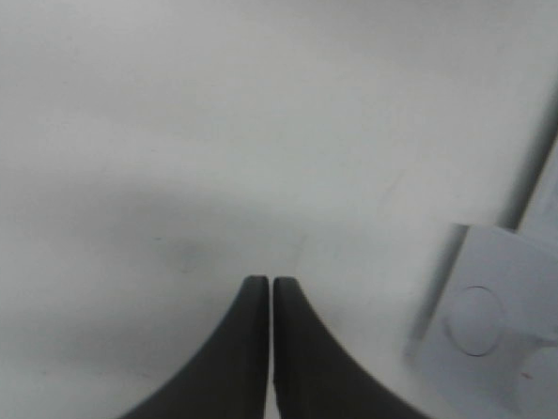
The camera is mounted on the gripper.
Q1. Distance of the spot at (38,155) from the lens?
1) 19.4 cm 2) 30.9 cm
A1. 1) 19.4 cm

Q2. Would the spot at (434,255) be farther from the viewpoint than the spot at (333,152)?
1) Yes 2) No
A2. 1) Yes

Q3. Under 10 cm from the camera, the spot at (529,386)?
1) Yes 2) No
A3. 2) No

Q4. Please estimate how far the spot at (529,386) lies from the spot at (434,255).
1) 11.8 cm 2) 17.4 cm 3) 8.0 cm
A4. 3) 8.0 cm

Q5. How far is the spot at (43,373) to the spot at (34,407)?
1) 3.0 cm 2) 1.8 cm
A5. 2) 1.8 cm

